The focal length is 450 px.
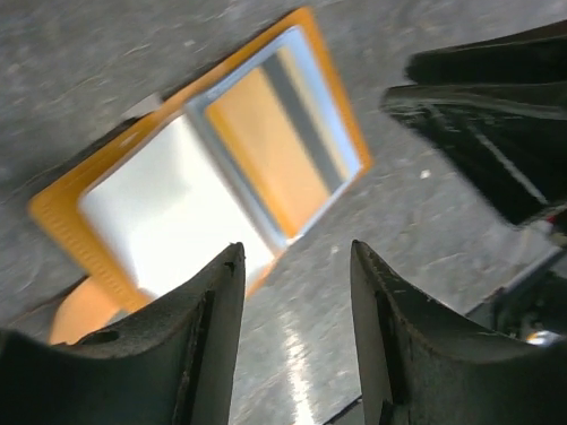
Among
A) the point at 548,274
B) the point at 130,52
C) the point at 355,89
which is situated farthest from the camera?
the point at 548,274

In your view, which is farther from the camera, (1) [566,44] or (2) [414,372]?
(1) [566,44]

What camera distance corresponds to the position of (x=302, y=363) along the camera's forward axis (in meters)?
0.282

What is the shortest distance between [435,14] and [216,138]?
190 millimetres

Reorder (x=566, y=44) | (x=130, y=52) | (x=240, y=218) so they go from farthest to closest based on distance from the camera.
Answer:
(x=240, y=218) > (x=130, y=52) > (x=566, y=44)

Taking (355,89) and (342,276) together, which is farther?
(342,276)

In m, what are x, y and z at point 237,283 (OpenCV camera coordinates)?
(-0.013, 0.020, 0.126)

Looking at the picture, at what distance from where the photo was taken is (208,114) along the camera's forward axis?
0.199 meters

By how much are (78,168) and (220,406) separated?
4.58 inches

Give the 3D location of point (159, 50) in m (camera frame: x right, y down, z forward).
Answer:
(-0.052, -0.069, 0.186)

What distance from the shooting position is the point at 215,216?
0.682 ft

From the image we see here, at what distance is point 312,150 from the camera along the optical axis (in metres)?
0.238

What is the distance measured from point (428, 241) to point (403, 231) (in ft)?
0.118

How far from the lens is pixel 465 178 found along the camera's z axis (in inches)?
7.41

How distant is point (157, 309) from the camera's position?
0.092 m

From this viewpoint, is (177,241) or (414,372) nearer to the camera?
(414,372)

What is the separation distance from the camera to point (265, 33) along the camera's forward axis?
214 millimetres

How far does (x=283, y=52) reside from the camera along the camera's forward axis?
21.7 cm

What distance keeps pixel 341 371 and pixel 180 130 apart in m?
0.204

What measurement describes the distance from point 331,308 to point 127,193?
160 mm

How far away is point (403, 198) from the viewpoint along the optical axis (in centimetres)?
31.1

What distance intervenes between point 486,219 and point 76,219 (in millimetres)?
344

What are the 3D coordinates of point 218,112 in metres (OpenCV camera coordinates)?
(-0.029, -0.045, 0.201)
